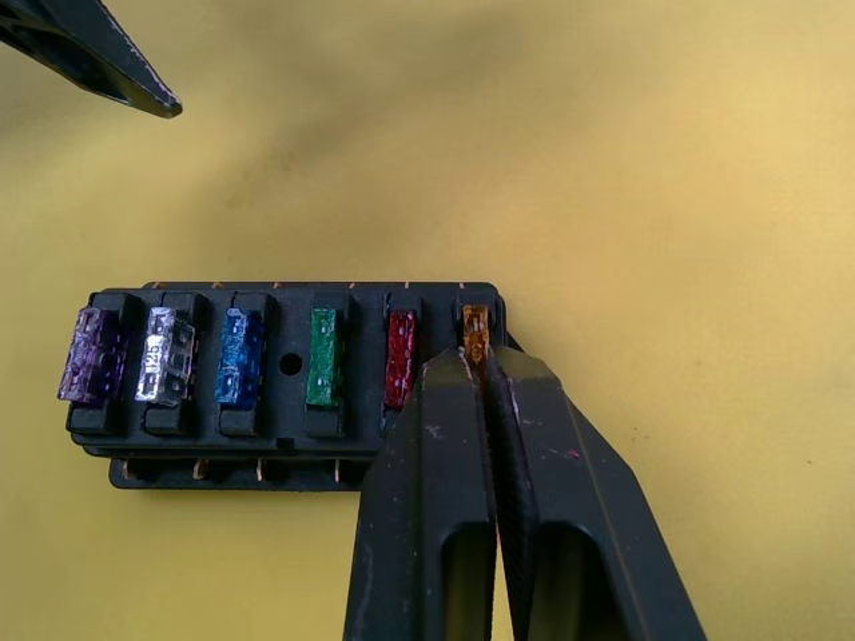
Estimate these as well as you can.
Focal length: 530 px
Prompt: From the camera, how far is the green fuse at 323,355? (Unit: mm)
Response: approx. 118 mm

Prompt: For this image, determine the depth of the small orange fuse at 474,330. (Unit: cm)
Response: approx. 11.1 cm

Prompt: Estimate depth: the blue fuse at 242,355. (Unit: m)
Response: approx. 0.118 m

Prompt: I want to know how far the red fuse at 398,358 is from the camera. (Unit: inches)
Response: approx. 4.8 in

